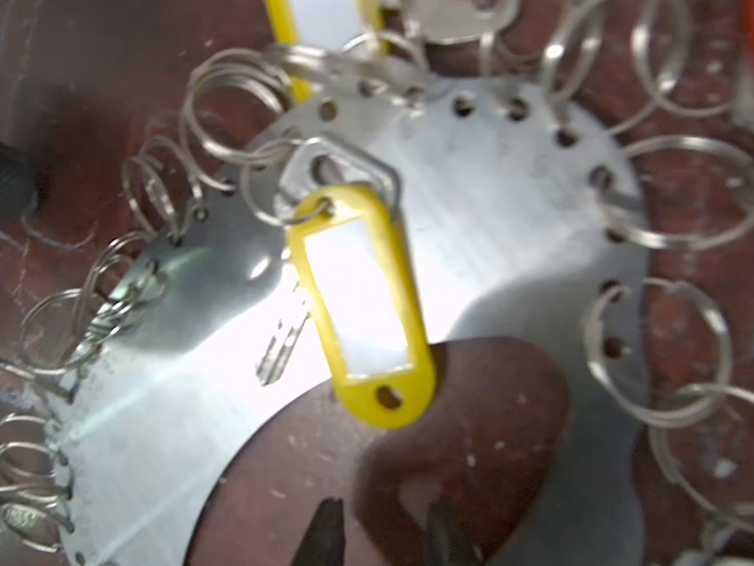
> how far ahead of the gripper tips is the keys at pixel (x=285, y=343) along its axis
1.0 in
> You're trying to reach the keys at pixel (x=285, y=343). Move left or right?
left
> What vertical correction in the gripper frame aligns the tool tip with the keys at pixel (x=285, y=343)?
up by 1.0 in
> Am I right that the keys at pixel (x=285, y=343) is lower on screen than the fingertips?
no
